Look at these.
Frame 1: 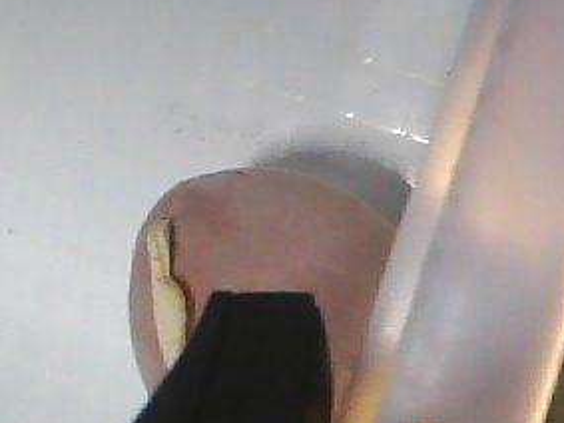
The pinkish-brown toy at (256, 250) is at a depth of 208 mm.
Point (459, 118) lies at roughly 103 mm from the camera.
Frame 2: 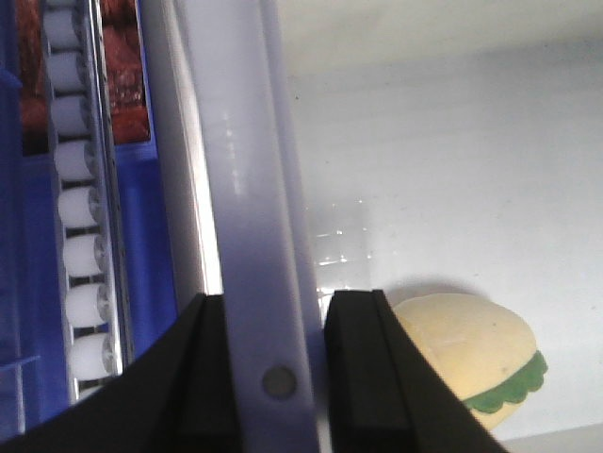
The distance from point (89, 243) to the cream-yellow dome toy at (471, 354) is 258 mm.
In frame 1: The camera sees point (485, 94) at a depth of 102 mm.
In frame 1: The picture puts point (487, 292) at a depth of 100 mm.
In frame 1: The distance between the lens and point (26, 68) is 344 mm.
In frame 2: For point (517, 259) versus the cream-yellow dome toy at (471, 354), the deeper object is point (517, 259).
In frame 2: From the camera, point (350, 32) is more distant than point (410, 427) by 186 mm.
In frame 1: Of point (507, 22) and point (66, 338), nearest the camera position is point (507, 22).
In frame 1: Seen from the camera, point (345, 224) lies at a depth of 214 mm.
